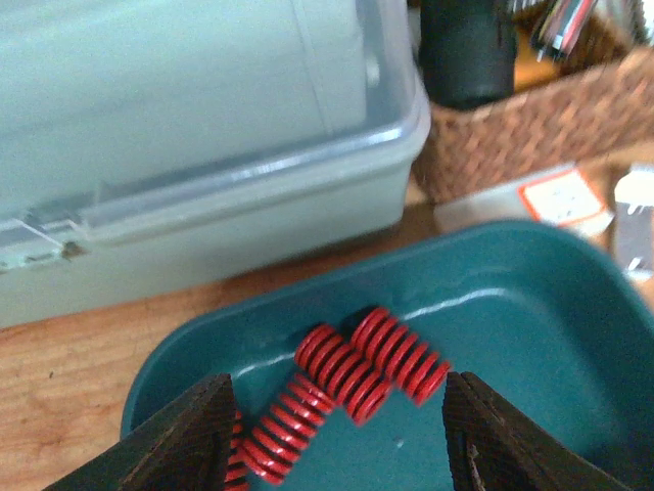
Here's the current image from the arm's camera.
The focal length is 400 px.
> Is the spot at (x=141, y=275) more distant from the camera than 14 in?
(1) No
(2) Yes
(1)
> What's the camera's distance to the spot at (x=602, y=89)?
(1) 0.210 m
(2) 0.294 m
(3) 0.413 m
(1)
